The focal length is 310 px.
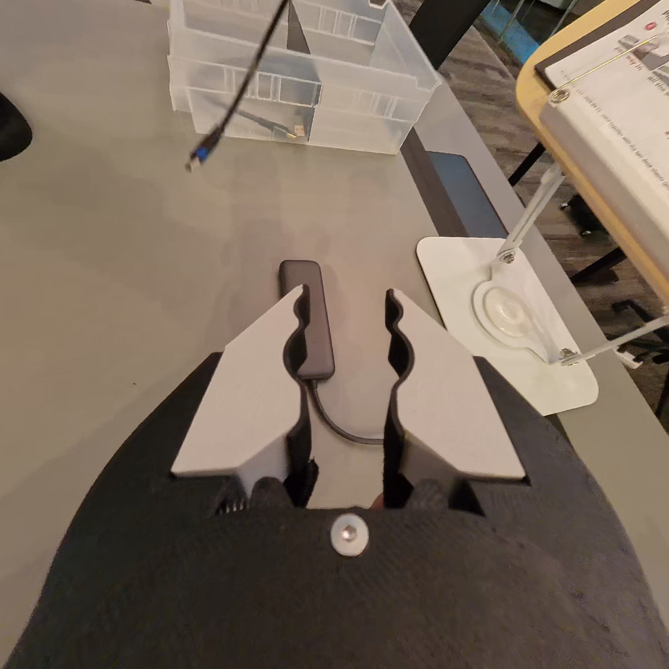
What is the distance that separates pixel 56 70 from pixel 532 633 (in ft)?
1.85

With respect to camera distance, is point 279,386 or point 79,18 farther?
point 79,18

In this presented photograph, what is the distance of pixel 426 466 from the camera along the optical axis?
6.8 centimetres

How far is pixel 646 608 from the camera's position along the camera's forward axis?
1.78 inches

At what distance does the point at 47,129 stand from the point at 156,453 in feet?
1.36

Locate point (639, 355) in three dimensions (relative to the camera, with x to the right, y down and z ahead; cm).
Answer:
(121.8, 8.2, 118.8)

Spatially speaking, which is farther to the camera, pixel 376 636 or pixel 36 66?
pixel 36 66

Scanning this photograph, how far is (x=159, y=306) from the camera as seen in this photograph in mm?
264

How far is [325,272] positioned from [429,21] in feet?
3.97

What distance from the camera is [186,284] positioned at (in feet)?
0.91

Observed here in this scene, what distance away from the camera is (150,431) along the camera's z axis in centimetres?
7.3

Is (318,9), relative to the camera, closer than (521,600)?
No

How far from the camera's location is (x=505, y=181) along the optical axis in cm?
48.1

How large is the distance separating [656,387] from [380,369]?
76.95 inches

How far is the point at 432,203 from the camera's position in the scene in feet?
1.35

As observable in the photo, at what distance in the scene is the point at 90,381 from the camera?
0.752ft

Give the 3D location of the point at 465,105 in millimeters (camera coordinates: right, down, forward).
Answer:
(1031, -1801, 2312)
